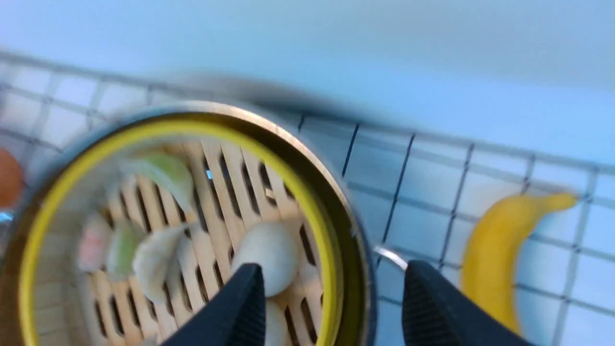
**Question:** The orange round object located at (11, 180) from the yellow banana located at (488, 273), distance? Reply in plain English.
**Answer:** Straight line: 39cm.

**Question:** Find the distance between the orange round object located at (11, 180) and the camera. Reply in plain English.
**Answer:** Somewhere near 37cm.

